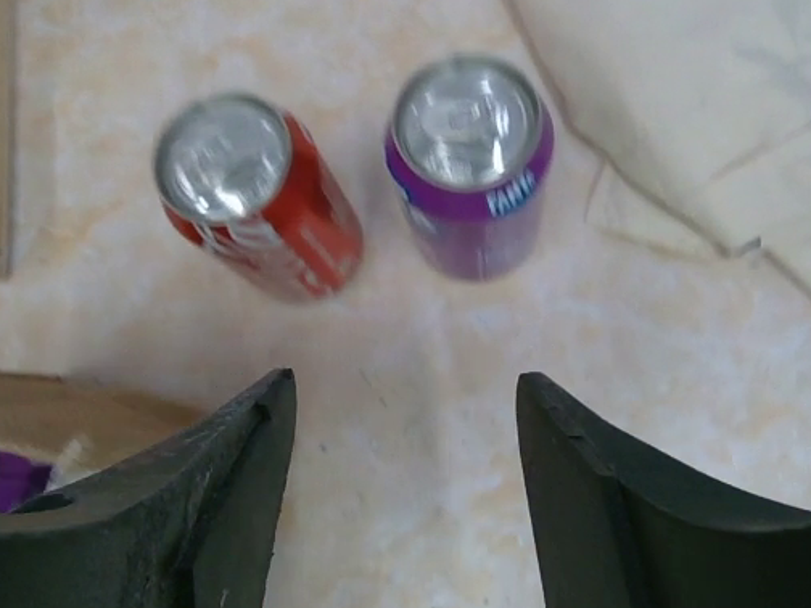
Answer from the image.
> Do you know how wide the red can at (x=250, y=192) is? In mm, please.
59 mm
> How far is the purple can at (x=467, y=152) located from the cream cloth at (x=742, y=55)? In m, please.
0.165 m
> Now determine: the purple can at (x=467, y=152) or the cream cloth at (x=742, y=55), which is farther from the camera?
The cream cloth
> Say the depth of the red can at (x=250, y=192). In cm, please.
22.9 cm
